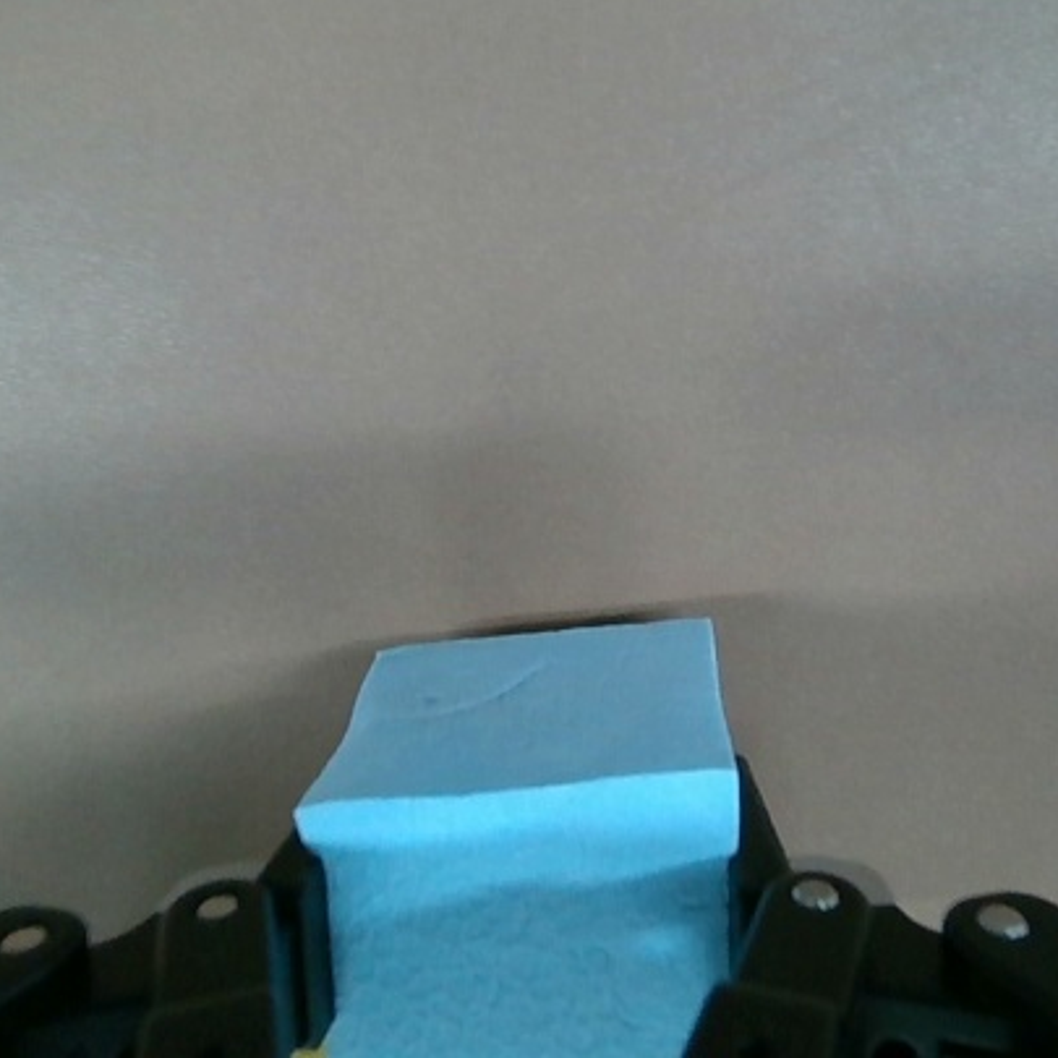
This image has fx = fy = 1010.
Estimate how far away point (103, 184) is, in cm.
19.3
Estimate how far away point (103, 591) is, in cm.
19.9
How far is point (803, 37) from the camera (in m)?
0.190
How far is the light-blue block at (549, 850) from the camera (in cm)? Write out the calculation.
True size: about 5.2 cm
Edges: (327, 871), (738, 833)
Size in pixels = sqrt((738 - 327)^2 + (871 - 833)^2) = 413 px
Distance from the camera = focal length * true size / size in pixels = 1010 * 5.2 / 413 = 12.7 cm
